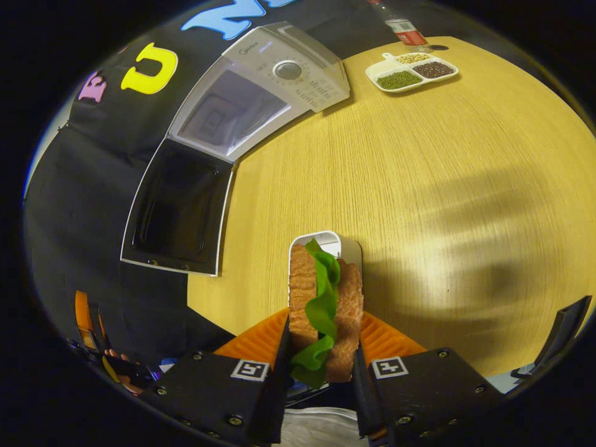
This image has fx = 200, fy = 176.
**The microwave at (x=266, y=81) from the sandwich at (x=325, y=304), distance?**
0.392m or so.

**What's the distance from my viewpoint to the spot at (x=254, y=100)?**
That's 0.345m.

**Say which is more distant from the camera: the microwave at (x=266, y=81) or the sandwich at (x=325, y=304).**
The microwave sits farther back.

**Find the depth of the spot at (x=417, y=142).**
Depth: 0.194m.

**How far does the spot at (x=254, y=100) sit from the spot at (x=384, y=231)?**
Looks like 0.395m.

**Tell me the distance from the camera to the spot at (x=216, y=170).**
That's 0.504m.

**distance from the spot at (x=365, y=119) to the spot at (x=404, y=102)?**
Estimated: 0.074m.

